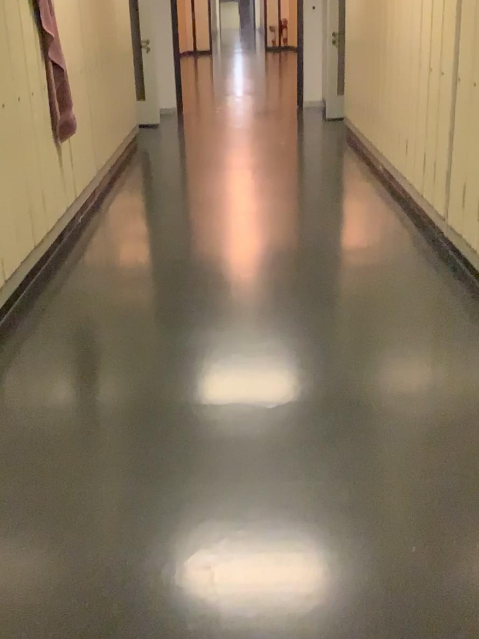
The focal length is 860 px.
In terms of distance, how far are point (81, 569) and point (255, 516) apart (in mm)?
527

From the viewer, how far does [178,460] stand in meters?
2.82

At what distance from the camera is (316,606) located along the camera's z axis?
2.10 metres

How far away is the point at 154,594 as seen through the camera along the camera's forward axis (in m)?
2.17

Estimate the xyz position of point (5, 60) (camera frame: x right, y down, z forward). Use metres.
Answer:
(-1.21, -1.34, 4.49)

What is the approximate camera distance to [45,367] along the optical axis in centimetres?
360

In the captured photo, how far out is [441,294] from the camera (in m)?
4.32

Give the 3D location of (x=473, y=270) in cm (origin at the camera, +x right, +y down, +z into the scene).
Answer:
(121, -25, 451)

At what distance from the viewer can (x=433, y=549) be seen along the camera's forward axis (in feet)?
7.60

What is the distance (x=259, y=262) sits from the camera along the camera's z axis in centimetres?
494

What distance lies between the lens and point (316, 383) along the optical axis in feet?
11.0

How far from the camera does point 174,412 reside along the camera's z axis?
3159 millimetres

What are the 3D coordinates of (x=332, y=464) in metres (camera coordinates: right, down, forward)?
(0.30, 0.47, 2.76)
